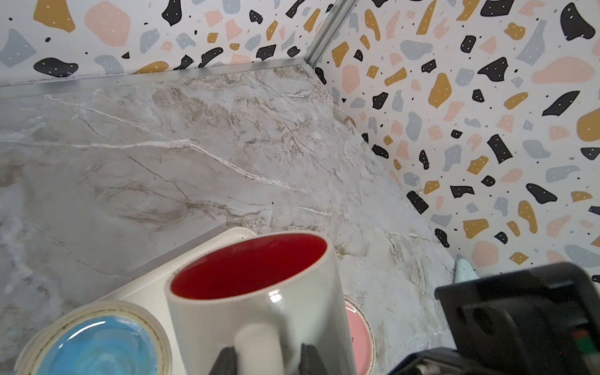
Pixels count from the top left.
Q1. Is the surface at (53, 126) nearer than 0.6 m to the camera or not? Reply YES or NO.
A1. YES

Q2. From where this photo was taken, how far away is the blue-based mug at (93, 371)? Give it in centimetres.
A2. 15.1 cm

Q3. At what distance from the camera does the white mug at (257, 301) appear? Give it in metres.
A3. 0.096 m

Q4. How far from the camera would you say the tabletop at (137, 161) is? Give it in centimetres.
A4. 34.7 cm

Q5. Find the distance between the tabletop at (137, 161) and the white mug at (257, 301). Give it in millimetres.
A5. 328 mm

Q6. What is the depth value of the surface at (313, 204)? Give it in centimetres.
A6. 48.5 cm

